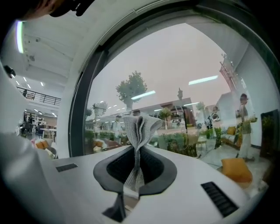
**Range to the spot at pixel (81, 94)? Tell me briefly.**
I'd estimate 592 millimetres.

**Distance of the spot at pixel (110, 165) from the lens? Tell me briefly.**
Its depth is about 76 millimetres.

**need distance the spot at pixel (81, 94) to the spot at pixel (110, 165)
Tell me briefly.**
Just about 847 millimetres.

